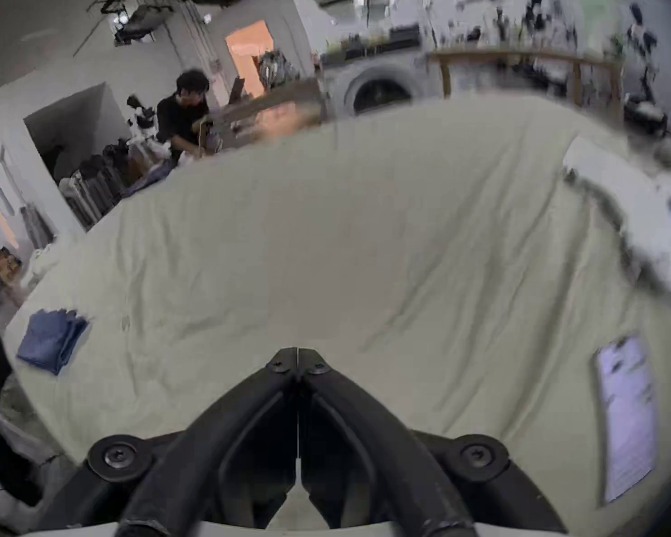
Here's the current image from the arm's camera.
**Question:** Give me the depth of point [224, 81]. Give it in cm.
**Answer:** roughly 476.0cm

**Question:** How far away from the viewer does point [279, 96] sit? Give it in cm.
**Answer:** roughly 134.4cm

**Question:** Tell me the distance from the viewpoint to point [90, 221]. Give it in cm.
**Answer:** roughly 286.7cm

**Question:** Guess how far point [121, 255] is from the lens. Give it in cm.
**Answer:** roughly 51.8cm

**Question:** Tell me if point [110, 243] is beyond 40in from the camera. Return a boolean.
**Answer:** false

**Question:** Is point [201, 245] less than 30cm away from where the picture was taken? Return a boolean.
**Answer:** false

